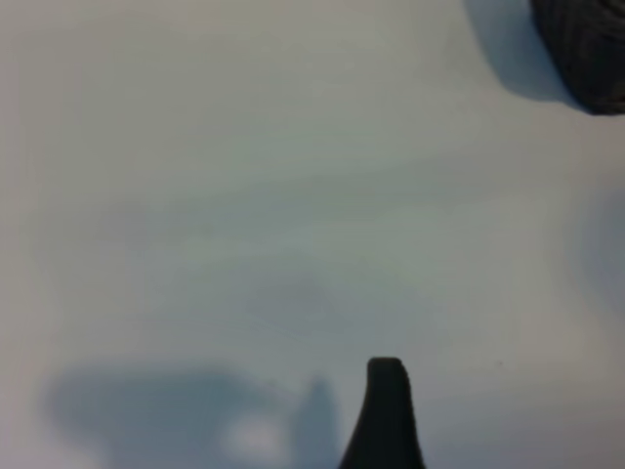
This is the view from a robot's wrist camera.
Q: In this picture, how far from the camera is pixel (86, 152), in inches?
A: roughly 12 in
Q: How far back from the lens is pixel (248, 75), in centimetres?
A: roughly 32 cm
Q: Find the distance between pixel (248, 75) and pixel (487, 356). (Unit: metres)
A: roughly 0.22 m
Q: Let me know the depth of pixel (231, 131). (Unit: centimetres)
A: roughly 30 cm
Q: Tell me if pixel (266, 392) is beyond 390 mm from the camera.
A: no
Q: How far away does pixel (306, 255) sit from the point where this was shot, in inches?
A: roughly 11 in
